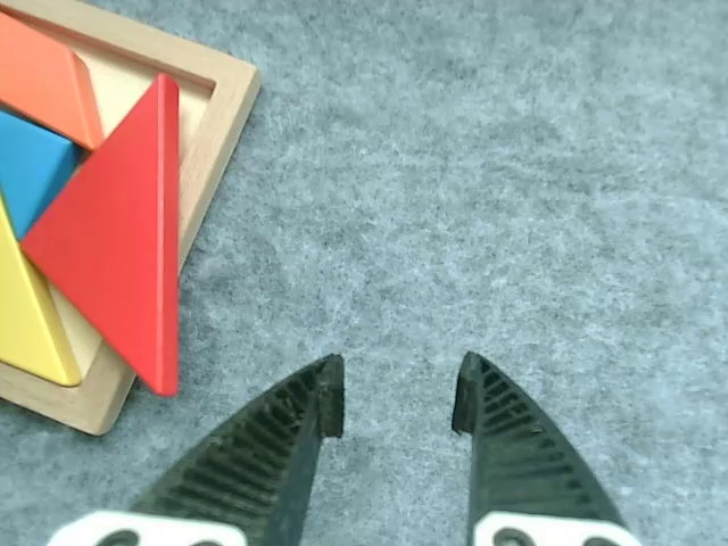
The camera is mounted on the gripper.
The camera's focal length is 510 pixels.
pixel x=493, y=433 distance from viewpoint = 10cm.
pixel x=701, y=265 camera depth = 16cm.
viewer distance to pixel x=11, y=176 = 15cm.
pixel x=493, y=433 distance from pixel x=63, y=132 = 15cm.
